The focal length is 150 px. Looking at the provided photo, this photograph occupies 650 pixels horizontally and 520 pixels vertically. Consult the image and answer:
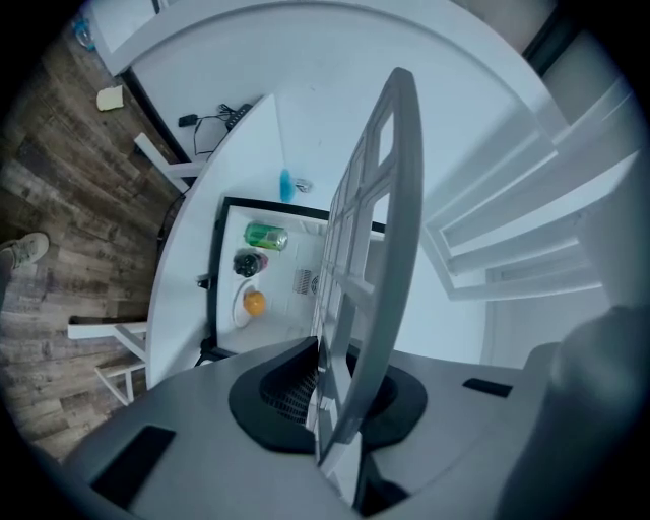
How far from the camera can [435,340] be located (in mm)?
833

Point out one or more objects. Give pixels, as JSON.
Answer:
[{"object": "shelf", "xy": [371, 265]}]

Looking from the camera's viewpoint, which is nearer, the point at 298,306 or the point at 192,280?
the point at 192,280

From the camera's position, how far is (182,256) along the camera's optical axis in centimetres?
24.6

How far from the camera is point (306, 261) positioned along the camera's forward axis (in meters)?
0.543

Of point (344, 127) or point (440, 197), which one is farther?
point (440, 197)

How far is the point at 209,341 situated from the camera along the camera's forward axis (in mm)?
335

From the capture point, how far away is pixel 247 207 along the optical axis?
0.315 meters

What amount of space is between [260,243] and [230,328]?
0.265 m

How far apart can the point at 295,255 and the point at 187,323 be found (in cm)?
38.1

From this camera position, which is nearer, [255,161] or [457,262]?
[255,161]

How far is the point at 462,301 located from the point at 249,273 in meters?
1.266

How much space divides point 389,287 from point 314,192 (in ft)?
2.986

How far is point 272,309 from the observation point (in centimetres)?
54.6

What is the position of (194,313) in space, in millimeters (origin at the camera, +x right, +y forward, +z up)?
(-319, 297, -127)

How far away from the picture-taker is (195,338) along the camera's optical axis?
299mm

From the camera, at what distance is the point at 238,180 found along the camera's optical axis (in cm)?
36.4

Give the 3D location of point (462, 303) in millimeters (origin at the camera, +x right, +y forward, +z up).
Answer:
(1030, 899, -313)
